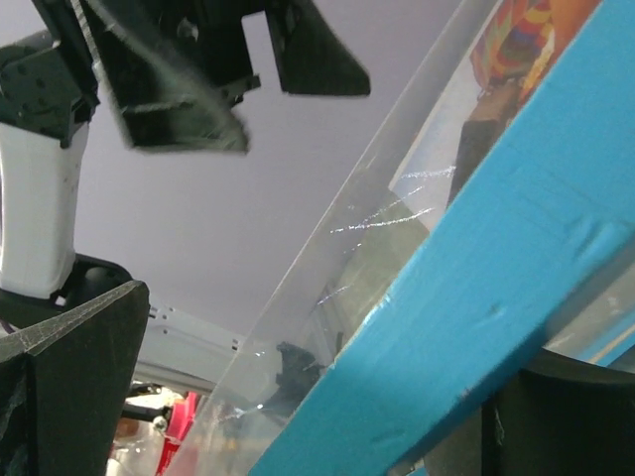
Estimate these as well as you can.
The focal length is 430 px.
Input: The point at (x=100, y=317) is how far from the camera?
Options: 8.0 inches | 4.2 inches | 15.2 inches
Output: 4.2 inches
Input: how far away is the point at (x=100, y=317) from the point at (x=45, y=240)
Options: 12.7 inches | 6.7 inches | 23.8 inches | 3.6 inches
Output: 12.7 inches
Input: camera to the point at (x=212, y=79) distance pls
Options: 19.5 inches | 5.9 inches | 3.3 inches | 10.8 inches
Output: 10.8 inches
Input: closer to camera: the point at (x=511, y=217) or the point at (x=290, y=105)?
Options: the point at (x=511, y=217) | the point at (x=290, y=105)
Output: the point at (x=511, y=217)
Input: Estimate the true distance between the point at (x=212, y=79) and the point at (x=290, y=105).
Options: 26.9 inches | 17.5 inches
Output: 17.5 inches
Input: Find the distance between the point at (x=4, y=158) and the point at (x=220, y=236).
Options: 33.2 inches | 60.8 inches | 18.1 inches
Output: 18.1 inches
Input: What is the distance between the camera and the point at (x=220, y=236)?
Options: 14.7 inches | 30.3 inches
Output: 30.3 inches
